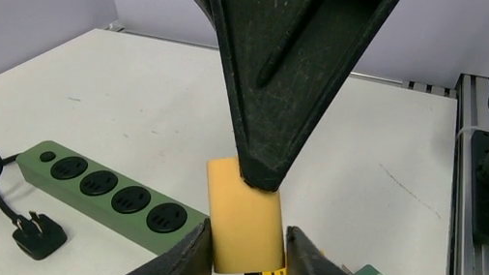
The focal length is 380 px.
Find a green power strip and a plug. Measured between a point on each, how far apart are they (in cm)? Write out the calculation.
Green power strip: pixel (144, 215), depth ≈ 34.9 cm
Plug: pixel (37, 234), depth ≈ 34.2 cm
Difference in the image plane ≈ 9.8 cm
Depth difference = 34.9 − 34.2 = 0.7 cm
Total distance = √(difference in the image plane² + depth difference²) = √(9.8² + 0.7²) = 9.8 cm
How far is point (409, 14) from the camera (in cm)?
61.0
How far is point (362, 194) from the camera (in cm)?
41.9
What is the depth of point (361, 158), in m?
0.467
